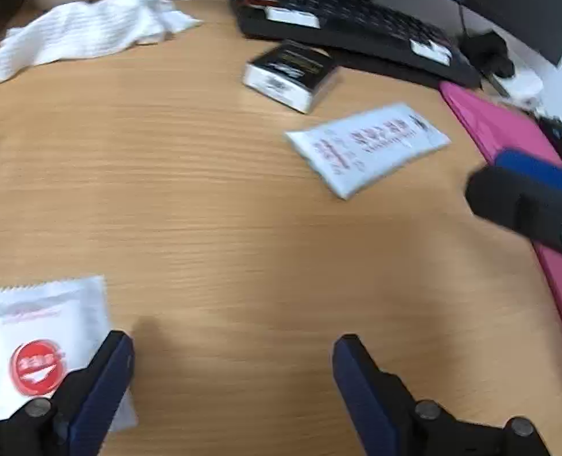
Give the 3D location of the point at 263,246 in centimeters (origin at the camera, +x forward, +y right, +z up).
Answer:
(15.8, -0.8, -0.8)

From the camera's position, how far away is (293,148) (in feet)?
0.665

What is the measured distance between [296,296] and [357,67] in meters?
0.239

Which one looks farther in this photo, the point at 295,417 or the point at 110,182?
the point at 110,182

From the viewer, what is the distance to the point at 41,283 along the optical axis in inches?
4.55

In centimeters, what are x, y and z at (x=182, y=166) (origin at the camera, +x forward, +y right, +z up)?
(17.1, -4.9, 3.2)

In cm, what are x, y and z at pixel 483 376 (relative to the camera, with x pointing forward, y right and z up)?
(15.2, 11.0, -7.5)

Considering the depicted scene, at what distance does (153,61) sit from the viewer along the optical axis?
22.2cm

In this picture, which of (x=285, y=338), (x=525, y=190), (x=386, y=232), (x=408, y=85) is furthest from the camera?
(x=408, y=85)

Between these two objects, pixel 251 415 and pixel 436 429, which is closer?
pixel 436 429

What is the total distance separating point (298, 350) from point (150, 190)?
0.099 meters

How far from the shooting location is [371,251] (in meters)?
0.175

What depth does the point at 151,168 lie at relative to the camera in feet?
0.542

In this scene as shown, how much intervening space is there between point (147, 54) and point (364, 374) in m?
0.250

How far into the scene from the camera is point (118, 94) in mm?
192

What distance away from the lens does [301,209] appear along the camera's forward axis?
0.582 feet

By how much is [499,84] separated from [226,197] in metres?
0.481

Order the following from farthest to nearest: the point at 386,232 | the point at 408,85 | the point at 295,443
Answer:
the point at 408,85 > the point at 386,232 > the point at 295,443

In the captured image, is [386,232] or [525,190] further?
[386,232]

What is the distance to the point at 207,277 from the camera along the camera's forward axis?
14.1cm

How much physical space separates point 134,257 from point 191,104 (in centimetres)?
11.1

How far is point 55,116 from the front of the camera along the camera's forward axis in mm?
169

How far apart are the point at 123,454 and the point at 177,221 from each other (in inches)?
3.94
